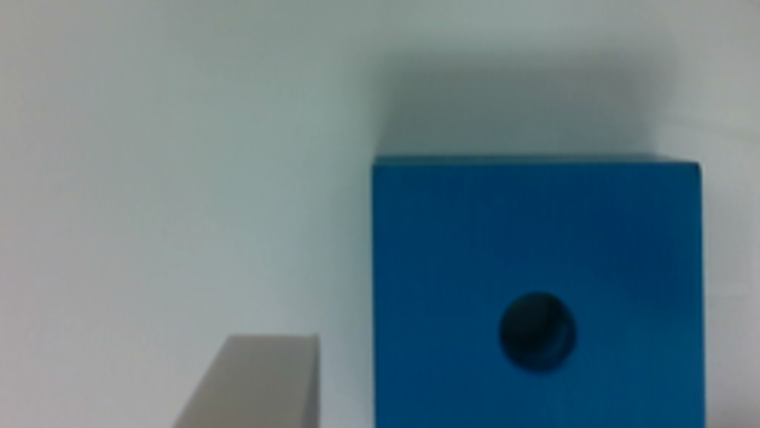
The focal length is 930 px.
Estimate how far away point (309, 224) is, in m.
0.225
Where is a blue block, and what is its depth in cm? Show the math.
Location: (593, 389)
Edges: (376, 319), (703, 319)
Size in the image = 703 - 376 = 327 px
Physical size ~ 6.8 cm
Depth = focal length * physical size / size in the image = 930 * 6.8 / 327 = 19.3 cm
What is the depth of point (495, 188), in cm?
19.8
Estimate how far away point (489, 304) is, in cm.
19.8
